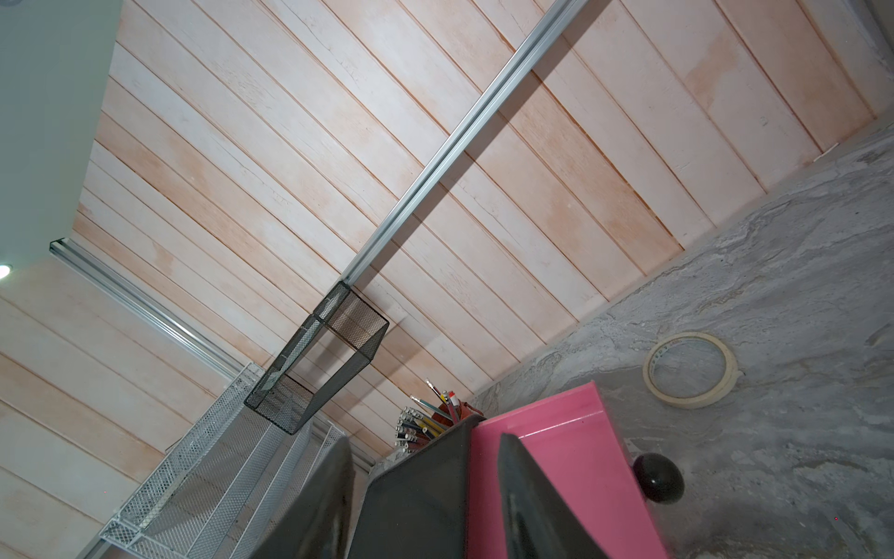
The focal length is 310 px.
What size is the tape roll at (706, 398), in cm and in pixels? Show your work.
True size ≈ 9.5 cm
Edge pixels: (672, 335), (707, 405)
Size in pixels = √((707 − 672)² + (405 − 335)²) = 78 px
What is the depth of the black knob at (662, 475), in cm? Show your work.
True size ≈ 3.0 cm
Edge pixels: (640, 486), (678, 469)
Size in pixels = √((678 − 640)² + (486 − 469)²) = 42 px
Depth = focal length × true size / size in pixels = 310 × 3.0 / 42 = 22.1 cm
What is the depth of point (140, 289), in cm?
81.3
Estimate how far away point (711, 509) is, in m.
0.289
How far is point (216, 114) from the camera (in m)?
0.596
